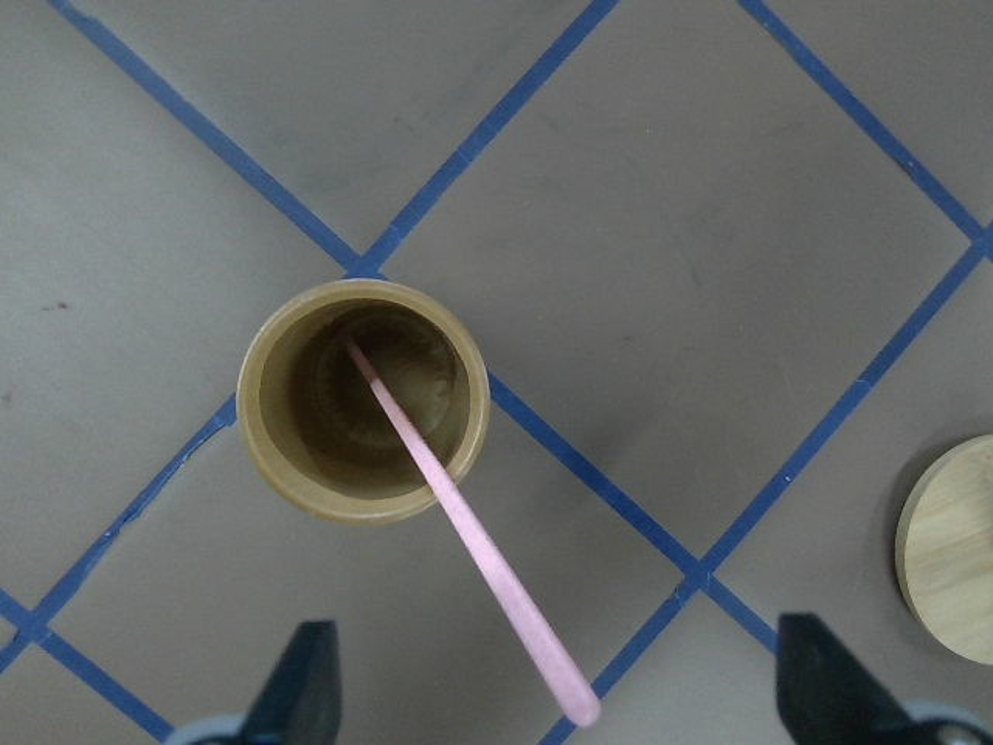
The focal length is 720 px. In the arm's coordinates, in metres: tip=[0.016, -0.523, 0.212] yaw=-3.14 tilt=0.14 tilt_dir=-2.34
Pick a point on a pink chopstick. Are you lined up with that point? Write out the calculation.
Pink chopstick: at (467, 520)
Spot straight below the gripper: (540, 608)
Offset right in the image ≈ -0.017 m
Offset up in the image ≈ 0.015 m
Image right, in the arm's axes = (cos(yaw), sin(yaw)) = (cos(-3.14), sin(-3.14)) = (-1.000, -0.002)
Image up, in the arm's axes = (-sin(yaw), cos(yaw)) = (0.002, -1.000)
Move = offset right × image right + offset up × image up = -0.017 × (-1.000, -0.002) + 0.015 × (0.002, -1.000) = (0.017, -0.015) m
Goal = tip + move = (0.016, -0.523) + (0.017, -0.015) = (0.033, -0.538) m
Distance to move = √(0.017² + (-0.015)²) = 0.023 m
Lined up (within 0.02 m)? 0.023 ≥ 0.02, so no
